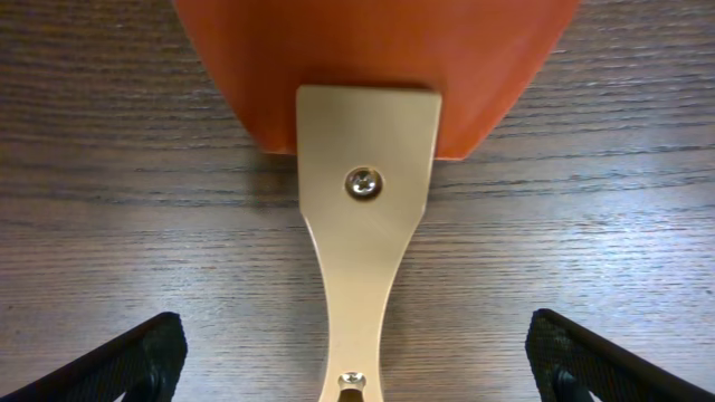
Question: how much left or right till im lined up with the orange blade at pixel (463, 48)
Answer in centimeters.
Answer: 2.4 centimeters to the right

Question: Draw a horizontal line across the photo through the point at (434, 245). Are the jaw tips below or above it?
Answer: below

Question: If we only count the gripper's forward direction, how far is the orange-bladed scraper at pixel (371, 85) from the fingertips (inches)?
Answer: about 0.7 inches

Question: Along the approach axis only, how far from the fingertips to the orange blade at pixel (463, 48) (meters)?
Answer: about 0.017 meters

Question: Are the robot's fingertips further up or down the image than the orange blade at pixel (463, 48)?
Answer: down

